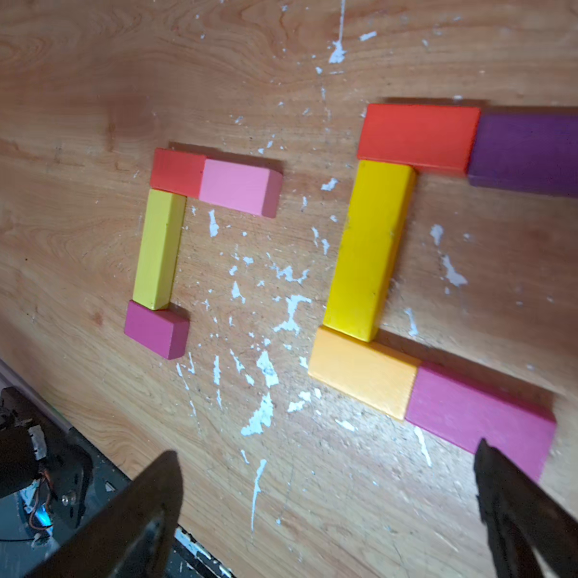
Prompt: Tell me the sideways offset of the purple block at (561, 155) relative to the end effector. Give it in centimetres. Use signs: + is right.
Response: +9.8

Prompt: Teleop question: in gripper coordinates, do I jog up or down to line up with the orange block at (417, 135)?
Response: up

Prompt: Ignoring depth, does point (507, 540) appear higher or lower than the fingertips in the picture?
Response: Lower.

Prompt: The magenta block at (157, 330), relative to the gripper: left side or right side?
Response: left

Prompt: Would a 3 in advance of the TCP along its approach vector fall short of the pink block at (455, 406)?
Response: No.

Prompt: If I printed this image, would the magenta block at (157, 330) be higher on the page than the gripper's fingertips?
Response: Yes.

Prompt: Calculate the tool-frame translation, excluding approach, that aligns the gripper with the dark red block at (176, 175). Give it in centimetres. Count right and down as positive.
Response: [-11.9, -4.5]

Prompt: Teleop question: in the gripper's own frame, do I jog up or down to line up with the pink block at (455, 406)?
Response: down

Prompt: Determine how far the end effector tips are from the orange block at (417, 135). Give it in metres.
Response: 0.146

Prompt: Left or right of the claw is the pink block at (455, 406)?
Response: right

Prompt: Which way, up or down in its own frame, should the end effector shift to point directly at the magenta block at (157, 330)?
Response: down

